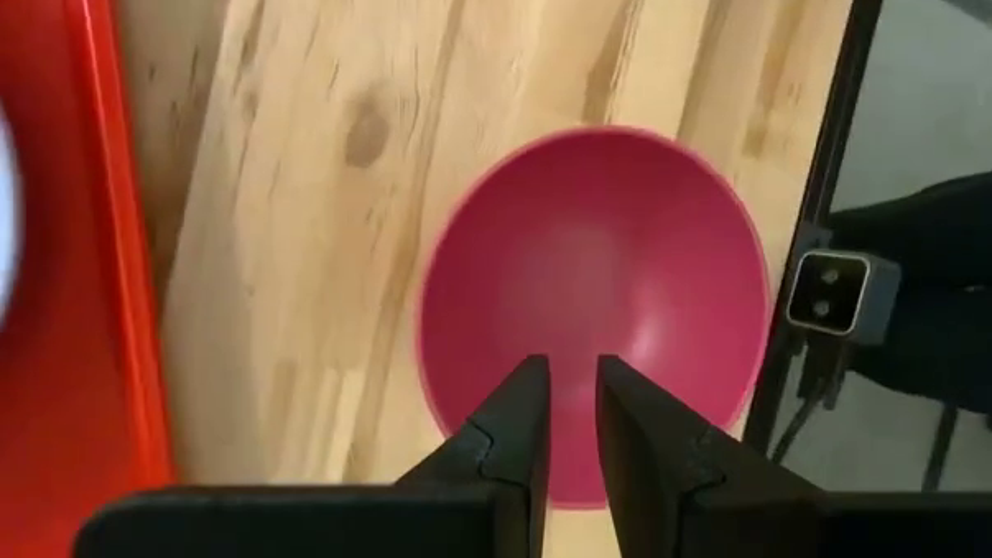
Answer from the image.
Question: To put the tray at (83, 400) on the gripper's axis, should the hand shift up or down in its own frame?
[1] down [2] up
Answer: [1] down

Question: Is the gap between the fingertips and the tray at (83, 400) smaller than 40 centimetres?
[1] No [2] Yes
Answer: [2] Yes

